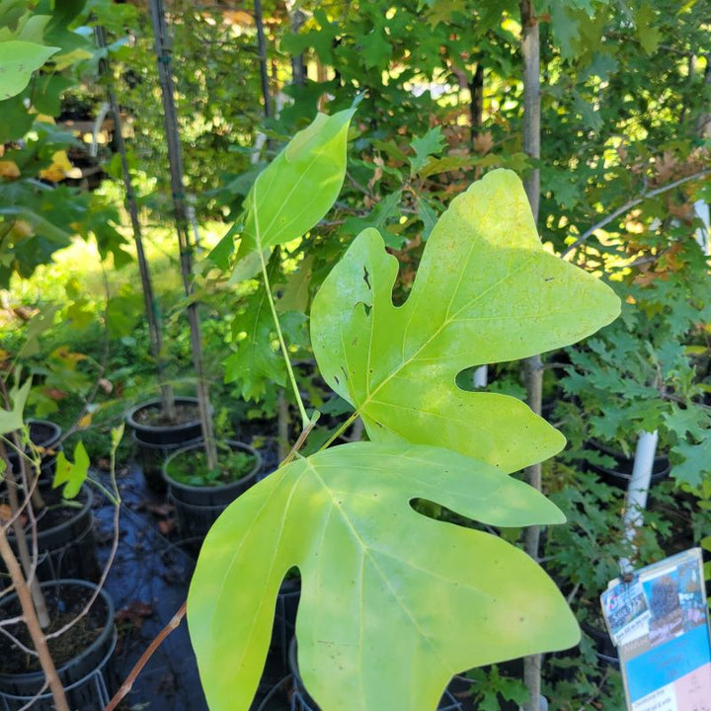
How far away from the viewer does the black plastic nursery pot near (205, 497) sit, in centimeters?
The black plastic nursery pot near (205, 497) sits about 268.7 cm away.
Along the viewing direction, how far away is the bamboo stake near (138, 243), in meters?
Its depth is about 2.822 m.
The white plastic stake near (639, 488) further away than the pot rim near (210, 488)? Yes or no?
no
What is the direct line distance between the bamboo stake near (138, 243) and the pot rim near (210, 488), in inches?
Estimated: 29.8 in.
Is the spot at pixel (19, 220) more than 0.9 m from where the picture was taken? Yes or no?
yes
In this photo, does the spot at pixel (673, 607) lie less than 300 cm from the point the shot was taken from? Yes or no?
yes
